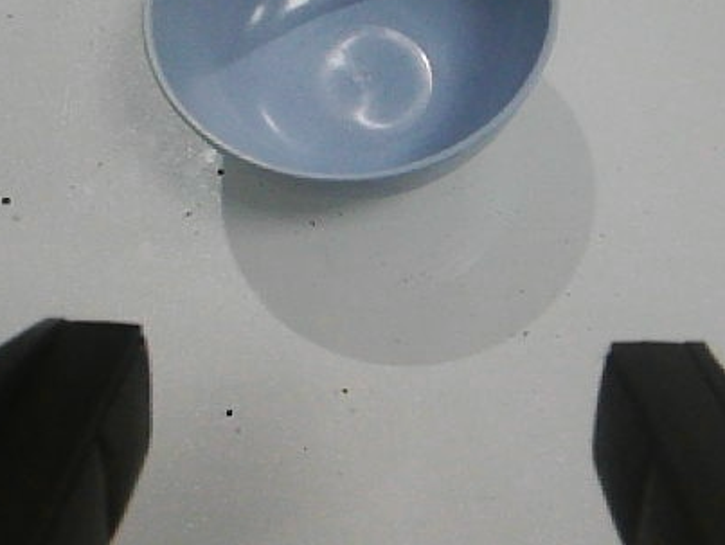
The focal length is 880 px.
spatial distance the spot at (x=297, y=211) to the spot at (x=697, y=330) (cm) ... 14.3
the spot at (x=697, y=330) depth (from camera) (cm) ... 29.3
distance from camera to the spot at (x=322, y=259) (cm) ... 31.2
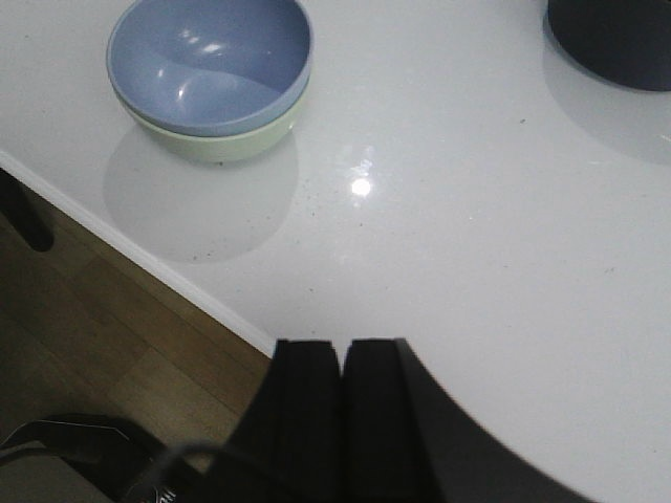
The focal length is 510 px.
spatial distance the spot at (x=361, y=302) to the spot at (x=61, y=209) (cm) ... 22.0
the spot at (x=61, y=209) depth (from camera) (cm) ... 36.5
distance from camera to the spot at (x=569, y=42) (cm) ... 45.6
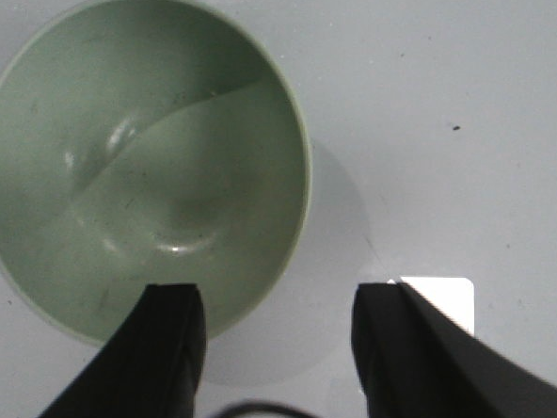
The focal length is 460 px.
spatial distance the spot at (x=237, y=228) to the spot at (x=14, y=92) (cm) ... 11.5
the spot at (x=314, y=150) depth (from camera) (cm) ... 22.8
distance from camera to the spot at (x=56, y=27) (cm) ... 18.3
